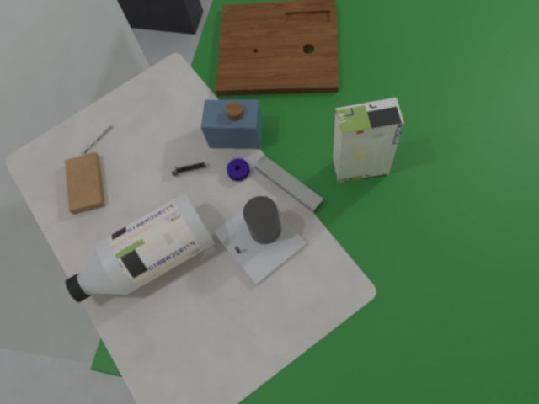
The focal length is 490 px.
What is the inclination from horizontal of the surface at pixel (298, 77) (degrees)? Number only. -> 0
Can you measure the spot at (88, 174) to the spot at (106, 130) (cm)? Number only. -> 7.2
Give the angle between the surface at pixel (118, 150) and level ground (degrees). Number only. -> 0
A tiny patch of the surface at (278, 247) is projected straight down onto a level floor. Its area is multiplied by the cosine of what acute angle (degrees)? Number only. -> 0
